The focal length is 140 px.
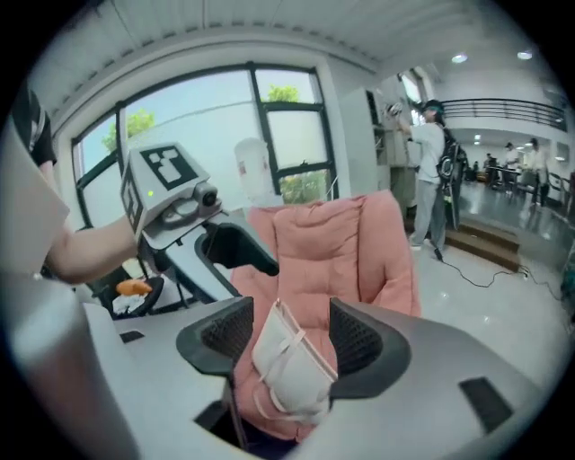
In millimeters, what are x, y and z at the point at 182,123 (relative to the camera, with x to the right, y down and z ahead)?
(-1218, -1235, 1042)

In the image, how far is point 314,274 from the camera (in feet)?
1.813

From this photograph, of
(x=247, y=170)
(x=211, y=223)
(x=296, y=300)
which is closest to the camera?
(x=211, y=223)

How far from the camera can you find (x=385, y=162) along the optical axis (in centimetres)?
128.4

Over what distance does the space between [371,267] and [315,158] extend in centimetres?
177.1

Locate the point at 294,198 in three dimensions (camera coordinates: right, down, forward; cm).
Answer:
(4.7, -49.6, 190.1)

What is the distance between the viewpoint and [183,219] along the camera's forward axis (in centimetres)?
11.6

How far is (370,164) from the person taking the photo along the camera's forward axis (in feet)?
4.288

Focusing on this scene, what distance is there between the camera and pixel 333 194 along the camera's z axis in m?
2.005

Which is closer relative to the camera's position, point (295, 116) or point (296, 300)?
point (296, 300)

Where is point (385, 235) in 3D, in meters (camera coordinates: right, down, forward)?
(0.304, 0.009, 0.386)

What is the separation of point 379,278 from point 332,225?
9.82 inches

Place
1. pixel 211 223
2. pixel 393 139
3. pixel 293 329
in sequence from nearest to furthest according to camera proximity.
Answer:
1. pixel 211 223
2. pixel 293 329
3. pixel 393 139

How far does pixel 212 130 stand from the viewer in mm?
1205

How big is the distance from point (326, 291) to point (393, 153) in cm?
182.9

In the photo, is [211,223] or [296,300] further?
[296,300]

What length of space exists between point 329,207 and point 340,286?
12.35 inches

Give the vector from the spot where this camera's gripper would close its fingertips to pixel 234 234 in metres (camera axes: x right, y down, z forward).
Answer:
(-0.070, -0.050, 0.070)

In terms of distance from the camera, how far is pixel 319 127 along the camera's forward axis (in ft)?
5.270

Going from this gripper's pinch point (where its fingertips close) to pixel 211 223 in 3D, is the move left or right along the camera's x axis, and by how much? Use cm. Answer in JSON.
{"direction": "left", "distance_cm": 8.9}

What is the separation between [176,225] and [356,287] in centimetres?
54.4

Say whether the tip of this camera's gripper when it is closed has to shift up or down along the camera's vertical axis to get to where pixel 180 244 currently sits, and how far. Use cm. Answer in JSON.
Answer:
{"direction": "up", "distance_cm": 4.2}

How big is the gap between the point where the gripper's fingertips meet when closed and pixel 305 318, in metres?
0.507

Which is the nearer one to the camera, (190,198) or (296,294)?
(190,198)

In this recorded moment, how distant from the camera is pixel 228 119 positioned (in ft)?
4.023

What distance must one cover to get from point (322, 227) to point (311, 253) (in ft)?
0.389

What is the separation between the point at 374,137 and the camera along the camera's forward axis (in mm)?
1127
